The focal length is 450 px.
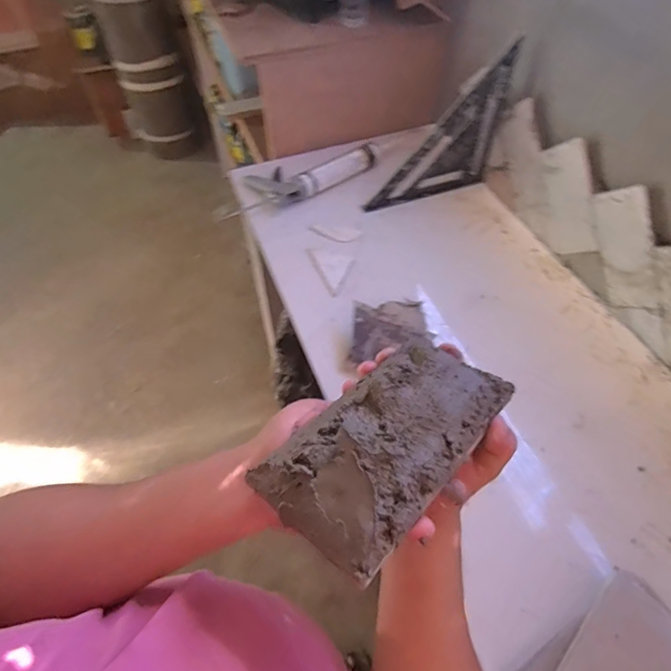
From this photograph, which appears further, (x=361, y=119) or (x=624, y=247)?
(x=361, y=119)

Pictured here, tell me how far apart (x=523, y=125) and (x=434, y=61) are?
340mm

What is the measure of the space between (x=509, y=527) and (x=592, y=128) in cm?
65.4

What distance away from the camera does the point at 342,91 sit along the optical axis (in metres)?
1.040

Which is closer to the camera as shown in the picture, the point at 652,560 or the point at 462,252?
the point at 652,560

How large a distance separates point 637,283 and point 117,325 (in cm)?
187.8

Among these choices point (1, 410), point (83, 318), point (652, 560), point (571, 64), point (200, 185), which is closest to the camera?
point (652, 560)

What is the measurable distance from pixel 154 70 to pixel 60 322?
1.362 meters

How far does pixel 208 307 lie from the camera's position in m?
1.927

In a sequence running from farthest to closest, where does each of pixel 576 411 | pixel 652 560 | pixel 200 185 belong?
pixel 200 185 > pixel 576 411 > pixel 652 560

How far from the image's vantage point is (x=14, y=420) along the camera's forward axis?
163.6cm

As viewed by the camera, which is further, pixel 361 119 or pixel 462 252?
pixel 361 119

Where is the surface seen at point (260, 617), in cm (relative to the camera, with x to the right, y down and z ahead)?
(-5.5, 20.7, 33.0)

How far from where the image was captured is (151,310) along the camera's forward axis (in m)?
1.982

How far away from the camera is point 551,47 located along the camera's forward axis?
81.1cm

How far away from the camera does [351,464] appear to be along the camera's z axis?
10.65 inches

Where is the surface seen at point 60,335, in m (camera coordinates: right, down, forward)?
(-1.169, 0.002, 1.911)

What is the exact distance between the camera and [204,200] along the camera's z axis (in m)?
2.307

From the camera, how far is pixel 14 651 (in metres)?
0.200

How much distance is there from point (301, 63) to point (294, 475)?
0.953 metres

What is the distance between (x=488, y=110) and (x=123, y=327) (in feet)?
5.427

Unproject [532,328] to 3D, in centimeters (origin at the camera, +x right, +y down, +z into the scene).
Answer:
(34.9, -1.2, 79.6)

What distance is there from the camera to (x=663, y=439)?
666 millimetres
